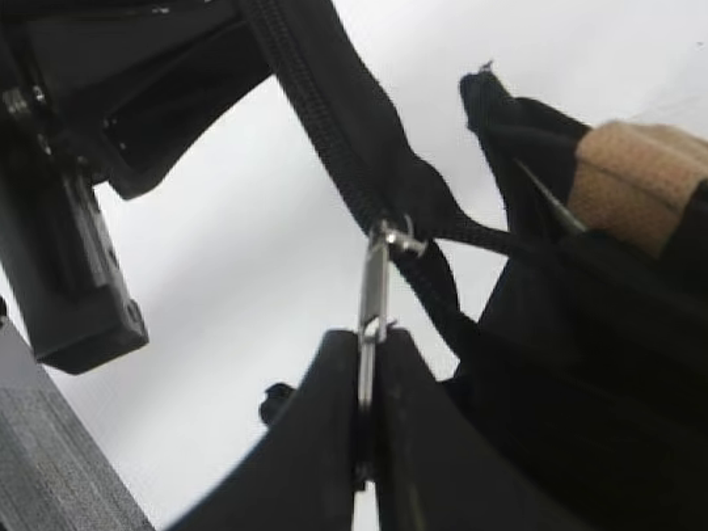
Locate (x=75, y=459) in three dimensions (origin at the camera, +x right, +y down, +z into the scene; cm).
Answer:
(-64.2, 44.7, 153.3)

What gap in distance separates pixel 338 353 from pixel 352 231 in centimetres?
27.1

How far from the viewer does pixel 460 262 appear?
341 mm

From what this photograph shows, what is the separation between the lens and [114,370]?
436 millimetres

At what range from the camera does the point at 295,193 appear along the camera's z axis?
398 millimetres

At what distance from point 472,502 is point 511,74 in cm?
31.6

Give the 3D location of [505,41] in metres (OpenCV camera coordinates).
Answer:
(0.084, -0.125, 0.353)

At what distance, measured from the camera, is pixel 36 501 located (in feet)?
5.129

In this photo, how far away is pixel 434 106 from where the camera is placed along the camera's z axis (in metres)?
0.365

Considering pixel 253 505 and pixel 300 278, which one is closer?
pixel 253 505

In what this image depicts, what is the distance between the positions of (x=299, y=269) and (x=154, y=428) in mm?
138

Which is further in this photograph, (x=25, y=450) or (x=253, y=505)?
(x=25, y=450)

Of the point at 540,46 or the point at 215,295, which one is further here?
the point at 215,295

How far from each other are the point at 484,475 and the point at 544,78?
304 mm

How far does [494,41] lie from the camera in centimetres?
35.6

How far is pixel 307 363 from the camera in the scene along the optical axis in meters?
0.370

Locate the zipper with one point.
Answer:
(328, 118)

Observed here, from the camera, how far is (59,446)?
1560mm
